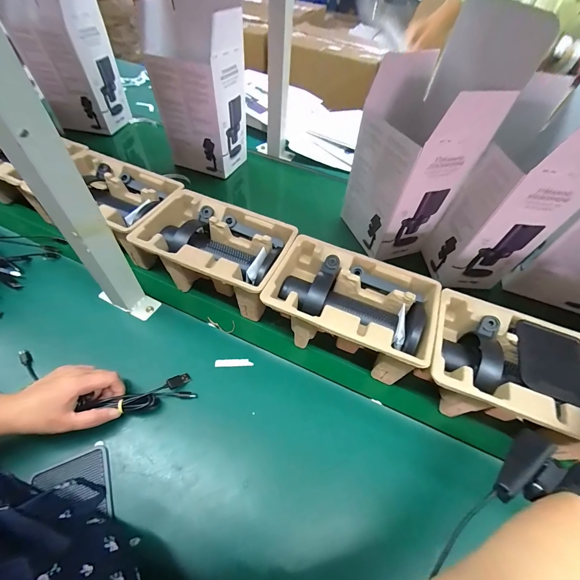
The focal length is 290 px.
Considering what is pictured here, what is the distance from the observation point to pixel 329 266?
0.44m

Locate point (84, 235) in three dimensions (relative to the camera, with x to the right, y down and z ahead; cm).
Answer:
(-24.9, -6.6, 35.5)

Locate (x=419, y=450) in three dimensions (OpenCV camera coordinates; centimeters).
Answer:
(16.6, 20.7, 37.7)

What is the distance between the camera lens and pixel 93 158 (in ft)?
1.83

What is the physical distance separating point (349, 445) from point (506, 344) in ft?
0.82

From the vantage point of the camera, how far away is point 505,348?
0.39 meters

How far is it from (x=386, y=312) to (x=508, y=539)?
26.0 cm

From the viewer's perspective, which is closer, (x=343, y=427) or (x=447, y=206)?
(x=343, y=427)

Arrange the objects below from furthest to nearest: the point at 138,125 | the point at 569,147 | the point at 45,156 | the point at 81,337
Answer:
the point at 138,125
the point at 81,337
the point at 569,147
the point at 45,156

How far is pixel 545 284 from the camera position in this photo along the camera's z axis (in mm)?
526

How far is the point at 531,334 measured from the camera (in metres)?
0.38

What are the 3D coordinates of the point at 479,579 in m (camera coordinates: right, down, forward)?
(0.135, 0.207, 0.209)

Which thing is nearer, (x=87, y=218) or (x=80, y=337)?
(x=87, y=218)

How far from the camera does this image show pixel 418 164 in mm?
424

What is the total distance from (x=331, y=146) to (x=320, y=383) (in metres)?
0.63

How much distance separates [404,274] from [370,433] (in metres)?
0.23

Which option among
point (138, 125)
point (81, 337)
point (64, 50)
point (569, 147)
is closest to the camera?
point (569, 147)

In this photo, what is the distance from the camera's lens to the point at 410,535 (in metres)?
0.32

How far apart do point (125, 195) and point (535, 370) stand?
693 millimetres

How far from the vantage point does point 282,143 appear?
0.77 m

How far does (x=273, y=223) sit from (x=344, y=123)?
2.079 feet

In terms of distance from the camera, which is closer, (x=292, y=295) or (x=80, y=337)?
(x=292, y=295)

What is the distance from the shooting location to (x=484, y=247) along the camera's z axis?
0.47 meters
